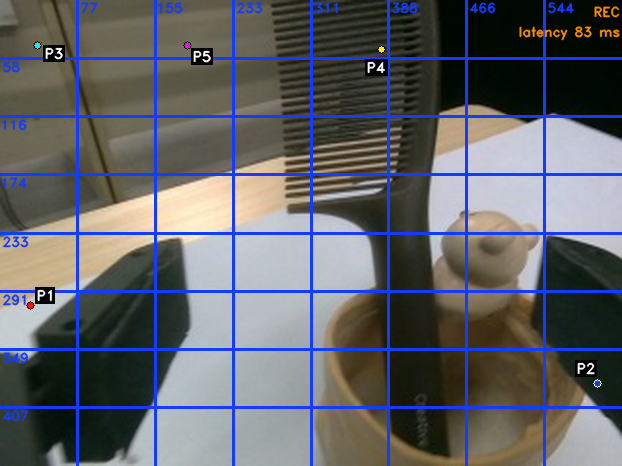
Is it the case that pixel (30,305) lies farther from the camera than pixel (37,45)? No.
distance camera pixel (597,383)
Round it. 8 cm.
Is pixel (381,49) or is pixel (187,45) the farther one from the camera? Pixel (187,45).
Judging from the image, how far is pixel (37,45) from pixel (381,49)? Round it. 126 cm.
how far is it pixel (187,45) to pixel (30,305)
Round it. 125 cm.
